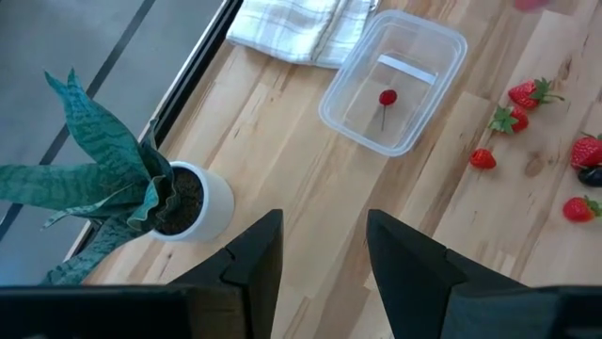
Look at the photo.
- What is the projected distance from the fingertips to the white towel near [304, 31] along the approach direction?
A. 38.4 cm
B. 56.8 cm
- A
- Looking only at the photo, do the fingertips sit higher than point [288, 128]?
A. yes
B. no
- B
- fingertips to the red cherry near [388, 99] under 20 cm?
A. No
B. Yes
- A
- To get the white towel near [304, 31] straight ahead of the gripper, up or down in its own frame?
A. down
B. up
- B
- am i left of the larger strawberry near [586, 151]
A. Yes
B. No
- A
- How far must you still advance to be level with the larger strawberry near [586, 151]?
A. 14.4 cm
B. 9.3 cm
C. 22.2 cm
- C
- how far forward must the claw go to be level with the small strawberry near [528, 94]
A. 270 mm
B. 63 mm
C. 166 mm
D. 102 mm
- A
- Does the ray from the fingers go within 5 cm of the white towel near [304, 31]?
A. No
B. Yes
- A
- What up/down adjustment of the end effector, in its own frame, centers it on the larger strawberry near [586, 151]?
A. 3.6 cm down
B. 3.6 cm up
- A
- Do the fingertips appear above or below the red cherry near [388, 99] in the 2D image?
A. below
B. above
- A
